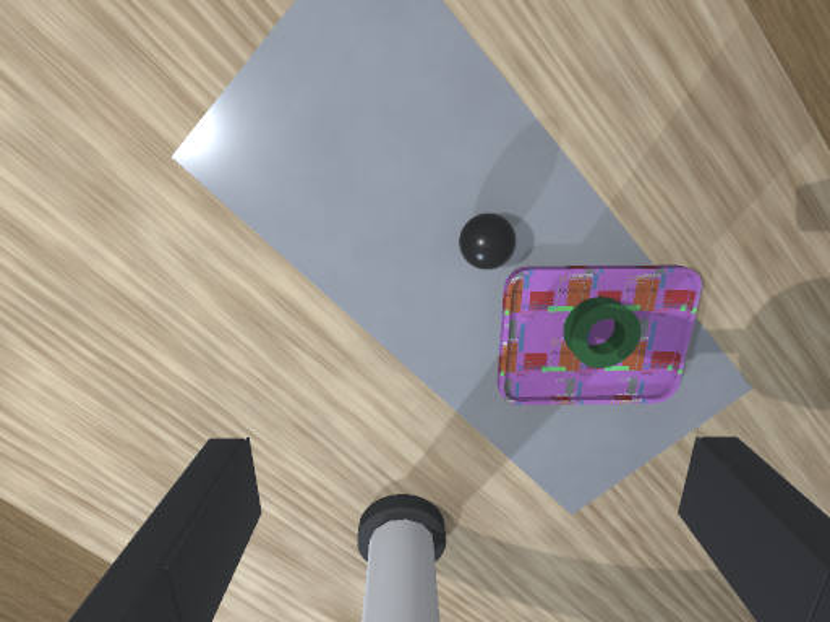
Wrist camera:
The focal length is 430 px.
The horizontal offset in the image from the tool tip to the spot at <300, 157> is 10.4 cm left.
The axial distance from the jaws to the tray located at <547, 353> is 25.8 cm.
The side-to-side move that centers the gripper on the ball located at <487, 242> is 3.4 cm right.
The remaining forward travel before the fingers are even with the ball located at <487, 242> is 21.5 cm.
